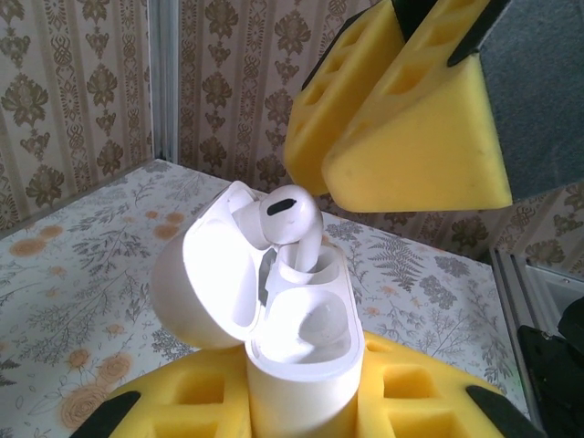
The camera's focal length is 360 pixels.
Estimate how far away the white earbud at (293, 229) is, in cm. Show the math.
Actual span ~ 1.7 cm
Edges: (258, 248), (321, 215)
Apparent span = sqrt((321 - 258)**2 + (248 - 215)**2) = 71 px
Distance from the camera = focal length * actual span / apparent span = 360 * 1.7 / 71 = 8.6 cm
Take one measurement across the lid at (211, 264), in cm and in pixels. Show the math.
Actual span ~ 2.1 cm
Edges: (158, 260), (258, 268)
Apparent span = sqrt((258 - 158)**2 + (268 - 260)**2) = 100 px
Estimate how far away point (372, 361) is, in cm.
7.3
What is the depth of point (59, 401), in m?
0.325
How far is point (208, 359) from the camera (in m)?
0.074
